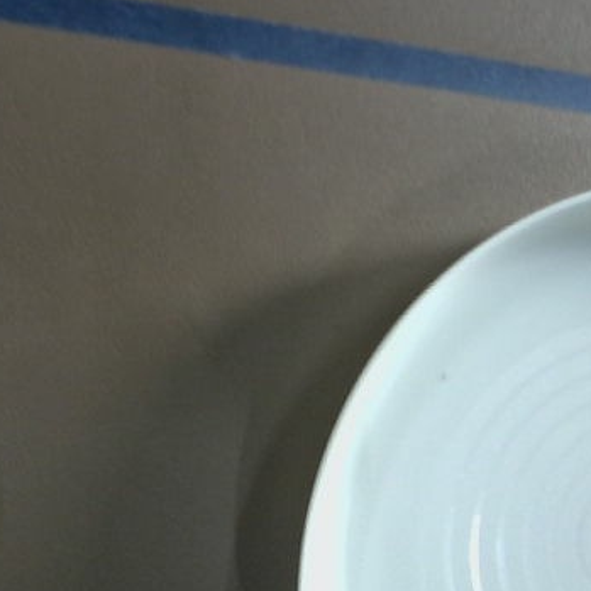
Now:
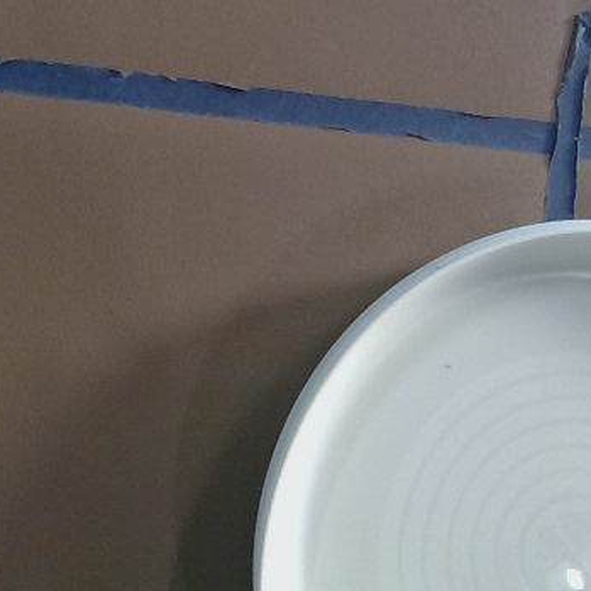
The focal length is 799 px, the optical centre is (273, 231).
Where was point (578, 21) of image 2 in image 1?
out of view
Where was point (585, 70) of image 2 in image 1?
out of view
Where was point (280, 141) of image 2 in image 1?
out of view
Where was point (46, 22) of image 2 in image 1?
out of view
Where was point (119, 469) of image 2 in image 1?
out of view
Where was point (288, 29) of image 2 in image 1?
out of view
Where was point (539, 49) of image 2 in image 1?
out of view
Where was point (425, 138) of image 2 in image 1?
out of view
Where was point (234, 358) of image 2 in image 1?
out of view
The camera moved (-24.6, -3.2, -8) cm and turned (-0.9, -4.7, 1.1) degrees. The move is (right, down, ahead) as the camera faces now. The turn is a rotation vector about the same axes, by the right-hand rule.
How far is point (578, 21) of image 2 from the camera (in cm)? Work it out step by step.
Match in image 1: out of view, so can't triangulate
Estimated depth ≈ 23.7 cm
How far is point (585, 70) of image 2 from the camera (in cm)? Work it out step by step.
Match in image 1: out of view, so can't triangulate
Estimated depth ≈ 23.8 cm
